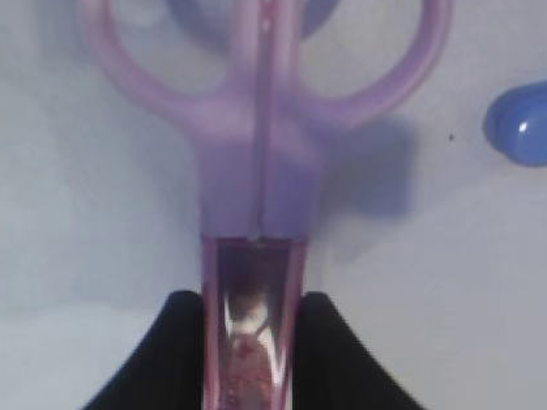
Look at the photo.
Find the distance between pixel (98, 329) and the camera.
A) 28.8 cm B) 56.4 cm C) 110.6 cm D) 14.7 cm
Answer: D)
Assess if pixel (474, 265) is at a larger distance from the camera than pixel (18, 93).
A) Yes B) No
Answer: A)
Tell me if pixel (392, 133) is beyond 7 cm from the camera.
A) No B) Yes
Answer: B)
At what distance from the camera does pixel (84, 13) appear?
A) 20.4 cm B) 64.1 cm C) 36.2 cm D) 11.5 cm
Answer: D)
distance pixel (18, 93) and pixel (179, 303)
A) 5.1 cm B) 2.8 cm C) 1.5 cm D) 0.8 cm
Answer: A)
